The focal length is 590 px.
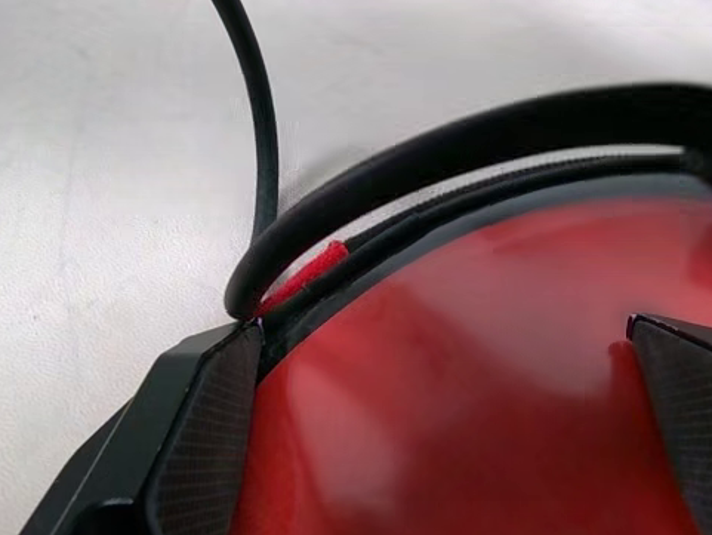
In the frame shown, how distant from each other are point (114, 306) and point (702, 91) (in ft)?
0.367

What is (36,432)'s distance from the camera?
106 mm

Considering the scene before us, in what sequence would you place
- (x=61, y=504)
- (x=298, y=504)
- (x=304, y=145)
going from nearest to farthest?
1. (x=61, y=504)
2. (x=298, y=504)
3. (x=304, y=145)

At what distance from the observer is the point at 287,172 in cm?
14.3

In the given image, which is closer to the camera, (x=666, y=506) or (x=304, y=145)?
(x=666, y=506)

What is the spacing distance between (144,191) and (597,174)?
0.331 feet

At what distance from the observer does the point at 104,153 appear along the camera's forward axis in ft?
0.479

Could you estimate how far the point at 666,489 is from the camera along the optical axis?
0.084 m

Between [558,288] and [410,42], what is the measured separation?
0.098 meters

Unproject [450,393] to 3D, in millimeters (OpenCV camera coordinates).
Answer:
(16, 22, 100)

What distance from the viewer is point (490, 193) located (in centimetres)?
11.6

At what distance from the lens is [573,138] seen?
81 mm

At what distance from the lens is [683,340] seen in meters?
0.082

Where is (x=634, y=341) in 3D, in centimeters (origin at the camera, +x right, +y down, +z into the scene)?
(4.9, 1.3, 9.9)

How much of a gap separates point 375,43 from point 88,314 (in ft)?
0.358

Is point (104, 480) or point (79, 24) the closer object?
point (104, 480)

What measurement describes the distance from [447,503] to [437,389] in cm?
1.9

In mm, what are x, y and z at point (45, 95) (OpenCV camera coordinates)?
(-81, -45, 158)

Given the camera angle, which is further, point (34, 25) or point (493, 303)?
point (34, 25)

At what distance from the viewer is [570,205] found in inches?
4.67

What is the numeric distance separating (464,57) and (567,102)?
0.329 ft

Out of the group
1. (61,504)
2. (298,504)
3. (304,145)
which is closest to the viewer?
(61,504)

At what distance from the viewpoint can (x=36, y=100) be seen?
157 mm
